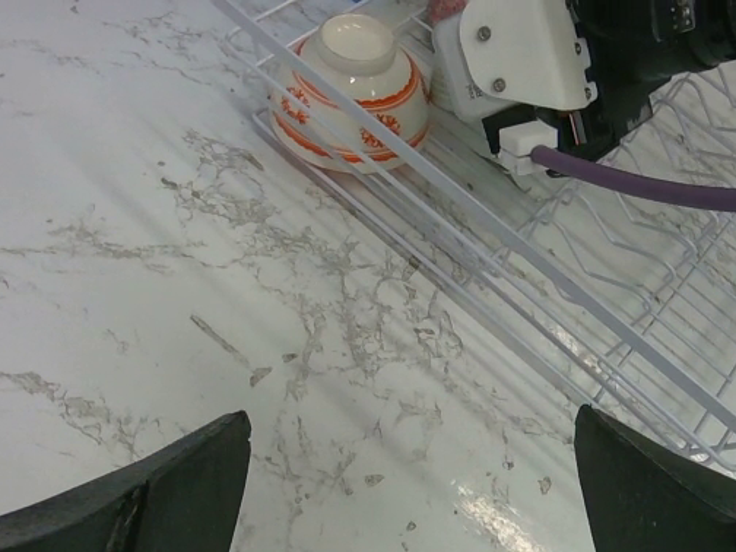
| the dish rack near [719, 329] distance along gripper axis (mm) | 199 |
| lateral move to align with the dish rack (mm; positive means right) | 224 |
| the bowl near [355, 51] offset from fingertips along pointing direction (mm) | 287 |
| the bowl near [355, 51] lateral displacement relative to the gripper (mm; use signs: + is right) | -36 |
